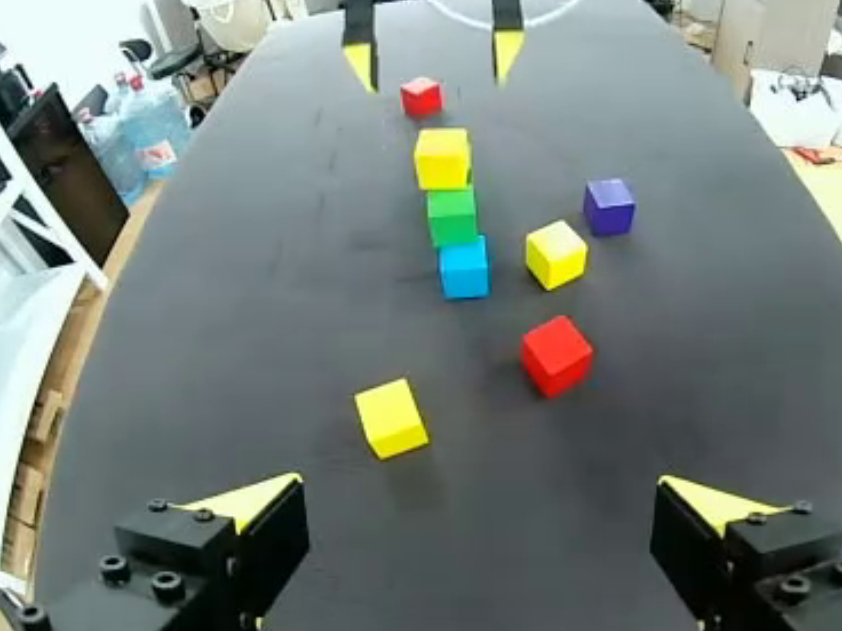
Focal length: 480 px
Prompt: Which side edge of the image is the blue cube at pixel (463, 261) not nearer to than the purple cube at pixel (605, 204), left or right?
Response: Right.

Prompt: Suppose the green cube at pixel (447, 206) gets carried past the purple cube at pixel (605, 204) to its far side. Would it go left or right across the image?
Response: Right.

Prompt: Seen from the camera, is the motion right or left when the hand shifts sideways from where the yellow cube at pixel (392, 421) is to where the red cube at pixel (554, 348) is?
Response: Right.

